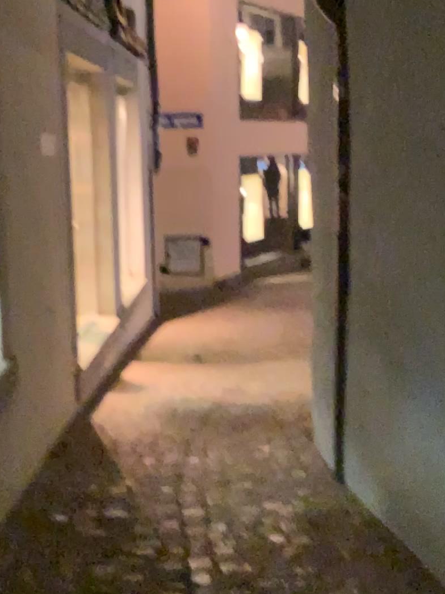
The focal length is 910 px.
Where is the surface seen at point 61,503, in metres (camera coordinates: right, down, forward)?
(-0.70, 0.90, 3.98)

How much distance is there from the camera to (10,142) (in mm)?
3734

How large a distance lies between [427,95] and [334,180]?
4.13ft

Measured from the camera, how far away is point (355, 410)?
13.2 feet

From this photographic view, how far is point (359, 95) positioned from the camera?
3570 mm

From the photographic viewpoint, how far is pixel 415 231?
10.3 feet

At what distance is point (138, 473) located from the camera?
4522 mm

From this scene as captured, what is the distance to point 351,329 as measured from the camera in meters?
4.00

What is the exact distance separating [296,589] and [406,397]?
2.57ft

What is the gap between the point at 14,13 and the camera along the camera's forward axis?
3.77 m

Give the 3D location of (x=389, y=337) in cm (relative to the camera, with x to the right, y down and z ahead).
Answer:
(64, 16, 348)

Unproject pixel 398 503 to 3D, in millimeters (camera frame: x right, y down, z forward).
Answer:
(667, 786, 3460)

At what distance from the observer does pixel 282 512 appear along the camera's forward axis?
3.90 m

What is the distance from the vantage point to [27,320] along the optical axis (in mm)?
3903

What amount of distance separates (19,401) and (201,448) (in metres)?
1.47
